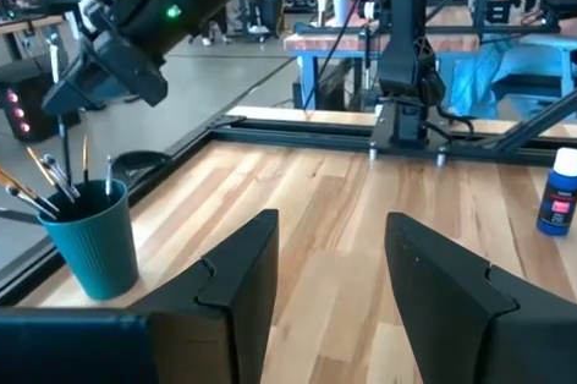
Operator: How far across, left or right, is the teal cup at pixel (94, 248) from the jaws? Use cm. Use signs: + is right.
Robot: -20.4
